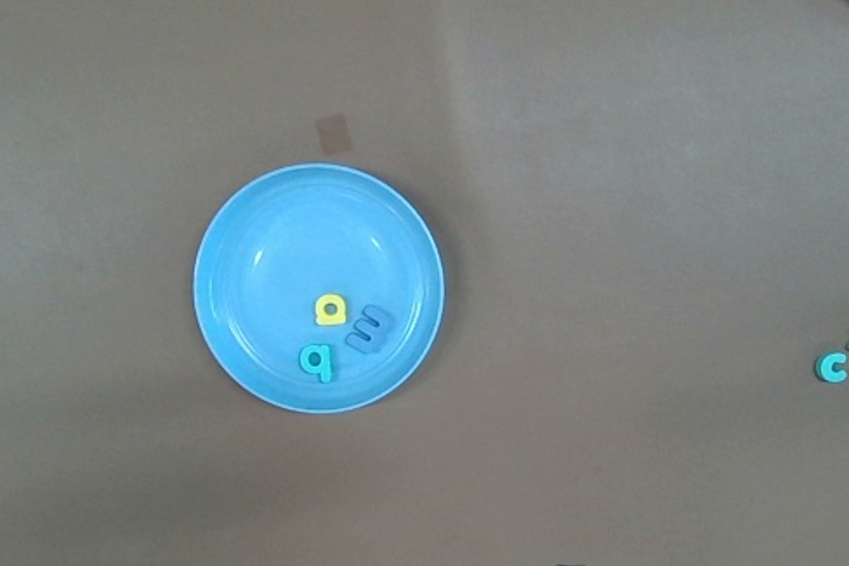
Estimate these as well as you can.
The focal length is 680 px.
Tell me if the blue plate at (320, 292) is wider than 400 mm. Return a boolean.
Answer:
false
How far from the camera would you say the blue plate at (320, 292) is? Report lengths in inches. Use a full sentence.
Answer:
In camera coordinates, the blue plate at (320, 292) has a depth of 21.7 in.
